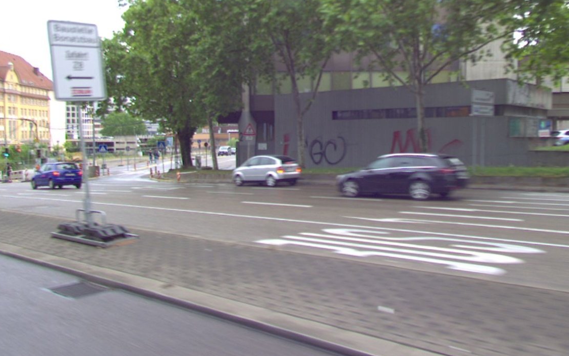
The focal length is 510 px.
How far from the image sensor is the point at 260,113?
41.2m

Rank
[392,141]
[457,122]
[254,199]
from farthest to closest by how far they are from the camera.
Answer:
1. [392,141]
2. [457,122]
3. [254,199]

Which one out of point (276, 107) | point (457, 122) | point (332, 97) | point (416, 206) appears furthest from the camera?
point (276, 107)

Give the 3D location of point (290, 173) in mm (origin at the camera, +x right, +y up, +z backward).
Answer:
(319, 229, -23867)

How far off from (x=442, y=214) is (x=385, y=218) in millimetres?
1839

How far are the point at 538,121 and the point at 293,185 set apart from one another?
46.0 ft

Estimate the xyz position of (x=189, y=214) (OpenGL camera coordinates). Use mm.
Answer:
(-2401, -895, -13308)

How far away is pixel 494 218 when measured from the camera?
11173 millimetres

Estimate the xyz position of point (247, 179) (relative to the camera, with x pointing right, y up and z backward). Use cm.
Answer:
(-182, -8, -2588)

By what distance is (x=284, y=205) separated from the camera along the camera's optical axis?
15.9 m

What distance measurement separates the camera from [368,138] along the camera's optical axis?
32231 mm

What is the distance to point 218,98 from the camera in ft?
95.9

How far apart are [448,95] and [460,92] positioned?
2.60 ft

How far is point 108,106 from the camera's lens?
114 feet

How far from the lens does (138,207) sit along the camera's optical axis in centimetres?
1611

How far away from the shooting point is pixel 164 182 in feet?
130

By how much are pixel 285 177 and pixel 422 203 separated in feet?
32.6

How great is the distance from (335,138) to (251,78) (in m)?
6.94

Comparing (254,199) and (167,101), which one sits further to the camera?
(167,101)

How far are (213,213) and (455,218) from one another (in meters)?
6.05

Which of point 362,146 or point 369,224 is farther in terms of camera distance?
point 362,146

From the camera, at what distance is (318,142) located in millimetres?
35248

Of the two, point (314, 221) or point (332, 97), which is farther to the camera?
point (332, 97)
